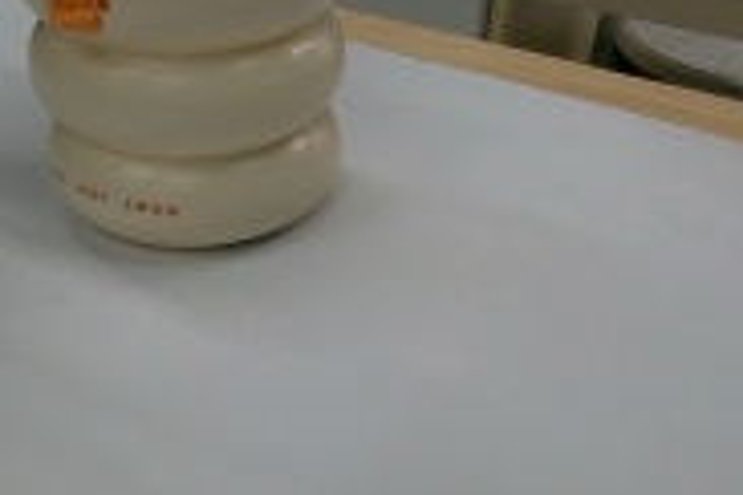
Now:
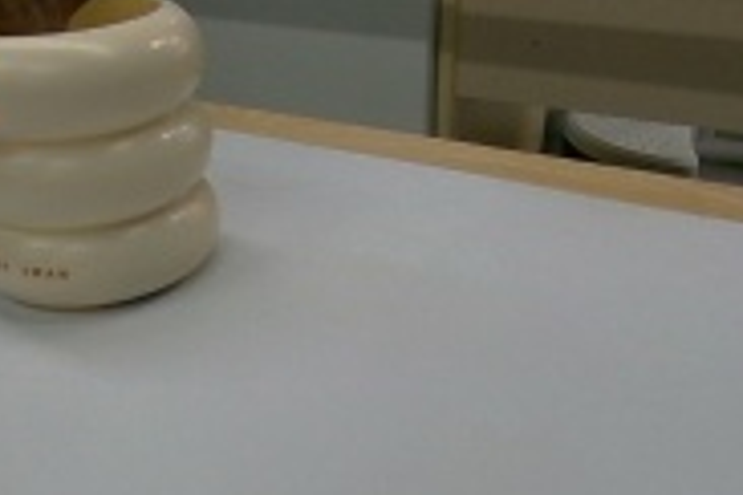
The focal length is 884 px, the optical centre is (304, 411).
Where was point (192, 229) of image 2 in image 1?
[313, 165]
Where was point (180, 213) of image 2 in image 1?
[299, 144]
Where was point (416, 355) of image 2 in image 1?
[571, 331]
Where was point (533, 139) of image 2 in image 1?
[584, 48]
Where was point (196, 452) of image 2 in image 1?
[335, 441]
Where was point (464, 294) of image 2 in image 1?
[615, 257]
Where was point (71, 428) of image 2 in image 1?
[185, 400]
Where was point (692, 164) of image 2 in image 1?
out of view
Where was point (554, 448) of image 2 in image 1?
out of view
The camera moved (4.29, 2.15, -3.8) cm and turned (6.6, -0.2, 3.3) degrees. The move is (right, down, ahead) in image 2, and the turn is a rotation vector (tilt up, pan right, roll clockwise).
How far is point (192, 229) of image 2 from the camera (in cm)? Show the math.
In image 1: (313, 165)
Lens distortion: small
Corrected for the turn = (313, 165) rotated by (-6.6, 0.2, -3.3) degrees = (305, 272)
Shift in x = 305 - 192 = 113 px
Pixels from centre = 305 - 304 = 1 px
Depth = (focal length · move right - pixels from centre · move ahead) / shift = (884 · 4.29 - 1 · (-3.8)) / 113 = (3792.36 - (-3.8)) / 113 = 3796.16 / 113 = 33.6 cm
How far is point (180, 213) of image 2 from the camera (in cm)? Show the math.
In image 1: (299, 144)
Lens distortion: small
Corrected for the turn = (299, 144) rotated by (-6.6, 0.2, -3.3) degrees = (290, 252)
Shift in x = 290 - 180 = 110 px
Pixels from centre = 290 - 304 = -14 px
Depth = (focal length · move right - pixels from centre · move ahead) / shift = (884 · 4.29 - (-14) · (-3.8)) / 110 = (3792.36 - 53.2) / 110 = 3739.16 / 110 = 34.0 cm
